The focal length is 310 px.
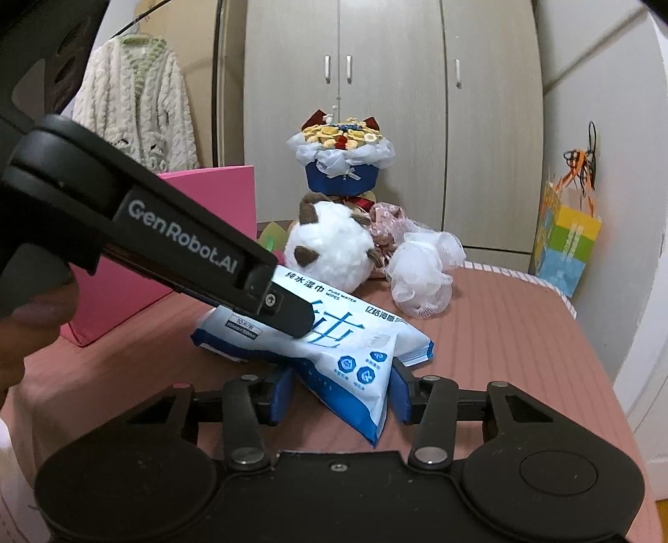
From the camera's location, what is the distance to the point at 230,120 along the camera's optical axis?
1.118 metres

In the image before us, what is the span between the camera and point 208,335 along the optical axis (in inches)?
6.34

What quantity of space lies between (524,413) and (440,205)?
98.8 cm

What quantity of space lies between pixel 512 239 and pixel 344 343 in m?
1.036

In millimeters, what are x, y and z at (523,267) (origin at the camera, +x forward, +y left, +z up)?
(979, -673, 101)

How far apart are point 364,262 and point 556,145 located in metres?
0.968

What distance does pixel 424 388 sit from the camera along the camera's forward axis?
0.102m

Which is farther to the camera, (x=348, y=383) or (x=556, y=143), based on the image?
(x=556, y=143)

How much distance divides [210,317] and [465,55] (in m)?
1.085

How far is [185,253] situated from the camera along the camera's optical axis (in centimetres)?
6.6

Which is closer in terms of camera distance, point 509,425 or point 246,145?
point 509,425

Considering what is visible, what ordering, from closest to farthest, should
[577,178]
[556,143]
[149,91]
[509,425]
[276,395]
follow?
[509,425], [276,395], [577,178], [556,143], [149,91]

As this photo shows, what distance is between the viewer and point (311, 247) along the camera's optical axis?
240mm

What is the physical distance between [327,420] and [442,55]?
1.084m

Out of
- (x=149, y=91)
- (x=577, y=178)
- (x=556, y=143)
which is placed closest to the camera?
(x=577, y=178)

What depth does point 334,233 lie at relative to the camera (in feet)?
0.793

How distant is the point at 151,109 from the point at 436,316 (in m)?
1.244

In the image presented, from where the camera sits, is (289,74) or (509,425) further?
(289,74)

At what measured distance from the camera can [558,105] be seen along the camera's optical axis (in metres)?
0.679

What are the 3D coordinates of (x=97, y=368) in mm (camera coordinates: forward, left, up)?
(162, 164, -50)

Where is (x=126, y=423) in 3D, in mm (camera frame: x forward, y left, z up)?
(60, 53, -32)

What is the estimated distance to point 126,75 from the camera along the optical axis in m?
0.709

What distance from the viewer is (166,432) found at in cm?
6.1
